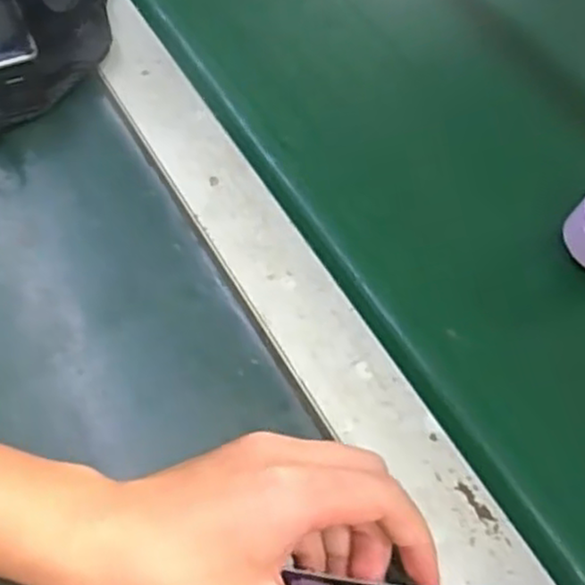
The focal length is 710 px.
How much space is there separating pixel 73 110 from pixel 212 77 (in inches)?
4.14

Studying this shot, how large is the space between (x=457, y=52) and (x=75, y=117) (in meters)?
0.263

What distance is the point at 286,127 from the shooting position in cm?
46.9

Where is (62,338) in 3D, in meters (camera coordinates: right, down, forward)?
(-0.127, 0.026, 0.381)

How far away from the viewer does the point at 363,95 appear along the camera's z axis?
0.486m

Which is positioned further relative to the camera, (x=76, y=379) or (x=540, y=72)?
(x=540, y=72)

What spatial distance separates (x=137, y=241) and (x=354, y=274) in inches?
5.06

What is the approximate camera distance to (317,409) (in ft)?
1.248

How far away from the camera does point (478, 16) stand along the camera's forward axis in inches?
20.49

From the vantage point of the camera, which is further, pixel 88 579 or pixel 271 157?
pixel 271 157

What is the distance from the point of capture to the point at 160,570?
0.928 feet

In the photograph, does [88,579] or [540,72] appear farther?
[540,72]

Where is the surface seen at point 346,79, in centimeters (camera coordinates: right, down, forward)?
(3.4, -14.5, 48.8)

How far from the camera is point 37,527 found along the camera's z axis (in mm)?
287

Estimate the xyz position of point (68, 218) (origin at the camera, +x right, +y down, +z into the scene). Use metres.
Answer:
(-0.136, -0.045, 0.415)

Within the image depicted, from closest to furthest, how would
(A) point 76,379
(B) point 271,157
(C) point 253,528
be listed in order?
(C) point 253,528 → (A) point 76,379 → (B) point 271,157

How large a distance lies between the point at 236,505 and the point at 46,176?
0.247m

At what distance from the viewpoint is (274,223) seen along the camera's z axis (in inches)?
16.60

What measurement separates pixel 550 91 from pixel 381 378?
9.45 inches

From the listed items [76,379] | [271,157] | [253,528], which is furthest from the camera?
[271,157]

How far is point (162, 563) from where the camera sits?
28.3 centimetres

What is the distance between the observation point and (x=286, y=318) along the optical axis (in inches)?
15.75

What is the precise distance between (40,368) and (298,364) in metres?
0.138
